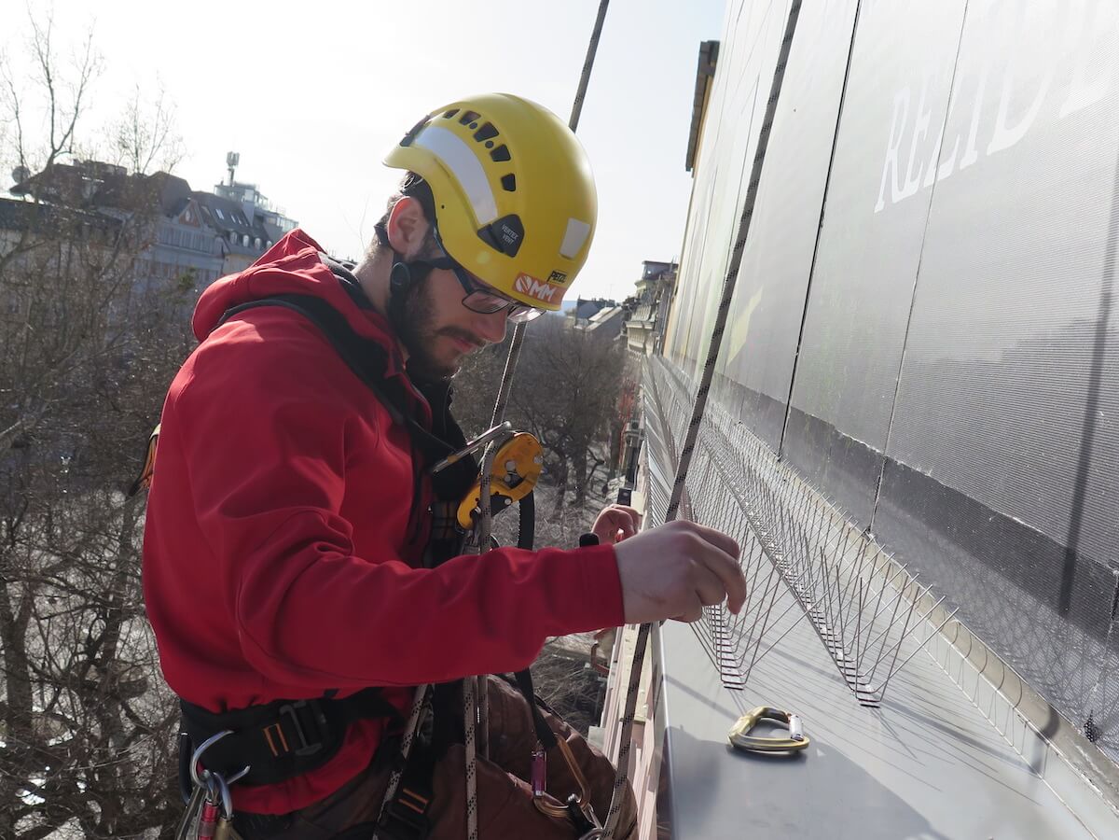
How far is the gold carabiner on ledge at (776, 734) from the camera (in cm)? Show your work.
Opposite edges: (728, 732), (809, 739)
Actual size ≈ 18.4 cm
Apparent size = √((809 - 728)² + (739 - 732)²) = 81 px
Focal length ≈ 870 px
Distance = focal length · actual size / apparent size = 870 · 18.4 / 81 = 197.6 cm
